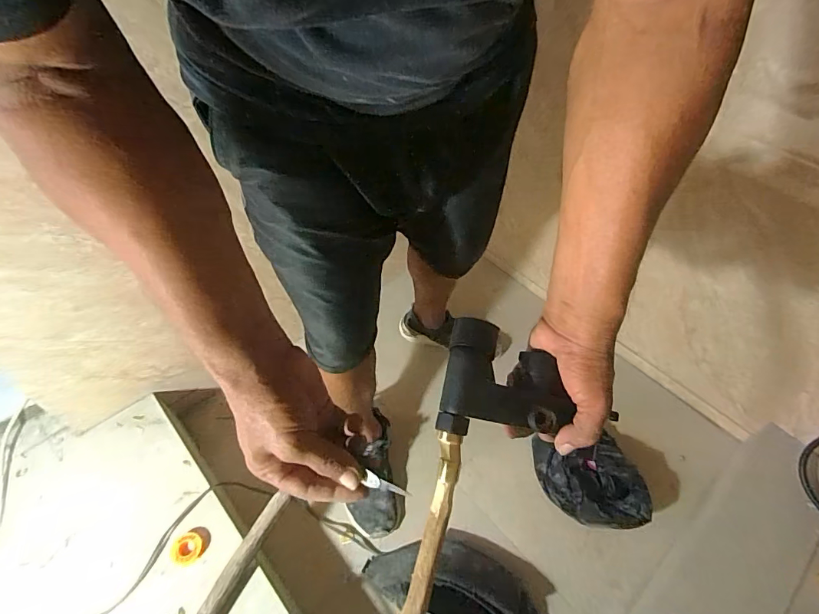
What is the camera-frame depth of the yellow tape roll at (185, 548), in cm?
77.6
